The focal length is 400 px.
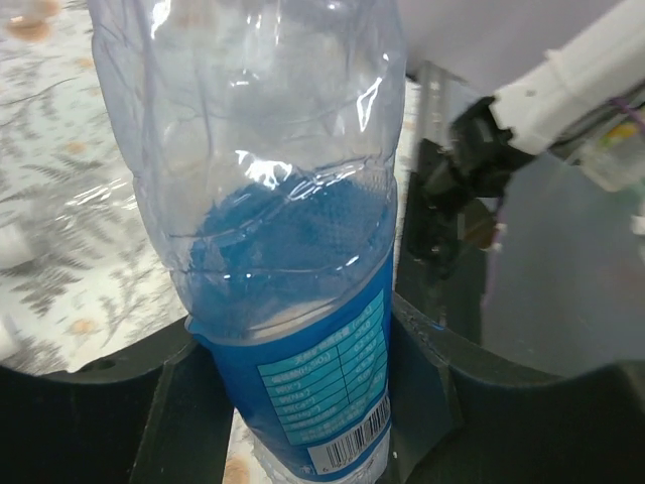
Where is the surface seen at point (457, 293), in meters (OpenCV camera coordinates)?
(0.171, 0.058, 0.472)

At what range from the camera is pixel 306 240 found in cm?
8.7

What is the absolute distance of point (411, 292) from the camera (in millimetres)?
449

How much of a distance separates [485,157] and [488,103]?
57 millimetres

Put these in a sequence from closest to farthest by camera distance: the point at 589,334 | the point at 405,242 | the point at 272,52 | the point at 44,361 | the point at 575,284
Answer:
the point at 272,52, the point at 44,361, the point at 405,242, the point at 589,334, the point at 575,284

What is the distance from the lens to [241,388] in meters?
0.098

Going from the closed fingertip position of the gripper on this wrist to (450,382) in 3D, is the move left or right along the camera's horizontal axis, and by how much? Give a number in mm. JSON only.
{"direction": "right", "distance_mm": 25}

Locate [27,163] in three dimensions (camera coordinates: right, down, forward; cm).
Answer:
(-26.2, -7.5, 35.7)

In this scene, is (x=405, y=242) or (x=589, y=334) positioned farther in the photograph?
(x=589, y=334)

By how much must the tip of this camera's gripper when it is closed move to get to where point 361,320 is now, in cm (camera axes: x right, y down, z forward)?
(1.3, 0.0, -5.4)

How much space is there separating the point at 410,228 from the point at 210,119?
42.9cm

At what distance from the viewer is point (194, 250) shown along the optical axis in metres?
0.085

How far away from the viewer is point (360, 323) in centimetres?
9.5

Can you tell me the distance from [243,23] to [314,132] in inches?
1.04

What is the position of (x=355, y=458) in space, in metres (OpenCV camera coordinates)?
(0.012, 0.064, 0.119)

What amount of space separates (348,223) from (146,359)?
5.1 centimetres

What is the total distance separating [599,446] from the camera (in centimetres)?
3.8

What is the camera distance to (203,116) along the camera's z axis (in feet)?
0.273

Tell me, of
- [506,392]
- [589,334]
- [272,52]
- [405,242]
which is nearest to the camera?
[506,392]

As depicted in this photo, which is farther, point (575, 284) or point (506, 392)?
point (575, 284)

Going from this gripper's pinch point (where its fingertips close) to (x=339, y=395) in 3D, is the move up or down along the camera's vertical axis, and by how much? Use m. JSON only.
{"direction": "down", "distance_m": 0.021}

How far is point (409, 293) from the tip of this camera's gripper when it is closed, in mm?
319

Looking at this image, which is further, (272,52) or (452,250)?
(452,250)

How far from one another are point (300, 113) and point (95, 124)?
0.395m

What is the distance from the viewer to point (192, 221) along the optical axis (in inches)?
3.31

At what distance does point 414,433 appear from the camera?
94 millimetres

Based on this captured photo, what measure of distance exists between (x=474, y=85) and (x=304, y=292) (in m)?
0.736
